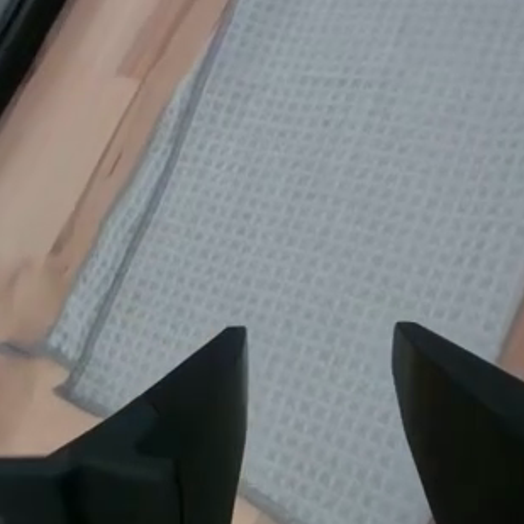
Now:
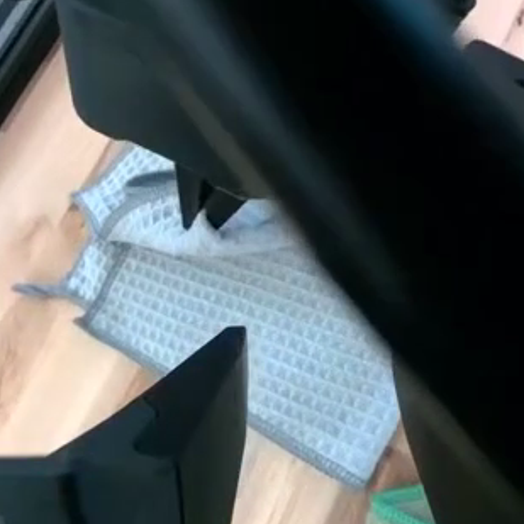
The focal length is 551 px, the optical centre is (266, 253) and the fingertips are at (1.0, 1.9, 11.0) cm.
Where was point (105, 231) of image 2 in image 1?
[90, 276]
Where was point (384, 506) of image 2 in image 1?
out of view
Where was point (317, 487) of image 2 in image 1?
out of view
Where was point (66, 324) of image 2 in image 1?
[48, 394]
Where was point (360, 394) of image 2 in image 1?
[383, 473]
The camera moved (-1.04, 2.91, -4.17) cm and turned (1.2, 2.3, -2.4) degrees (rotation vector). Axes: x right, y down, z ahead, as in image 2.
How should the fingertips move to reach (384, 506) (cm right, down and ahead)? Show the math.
In image 1: out of view, so can't triangulate
Depth by eye ≈ 23.5 cm
Right of the camera = (x - centre x) × depth / focal length = (384 - 266) × 23.5 / 551 = 5.0 cm
Down from the camera = (y - centre y) × depth / focal length = (506 - 253) × 23.5 / 551 = 10.8 cm
From the fingertips = (right, down, depth) - fingertips = (5.0, 10.8, 23.5) - (1.0, 1.9, 11.0) = (4.0, 8.9, 12.5) cm
Is that point where the fingertips would close? no
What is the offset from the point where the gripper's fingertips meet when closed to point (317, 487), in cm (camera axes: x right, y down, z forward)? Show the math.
In image 1: out of view, so can't triangulate
Depth by eye ≈ 25.4 cm
Right of the camera = (x - centre x) × depth / focal length = (317 - 266) × 25.4 / 551 = 2.4 cm
Down from the camera = (y - centre y) × depth / focal length = (487 - 253) × 25.4 / 551 = 10.8 cm
From the fingertips = (right, down, depth) - fingertips = (2.4, 10.8, 25.4) - (1.0, 1.9, 11.0) = (1.4, 8.9, 14.4) cm
Is that point where the fingertips would close? no
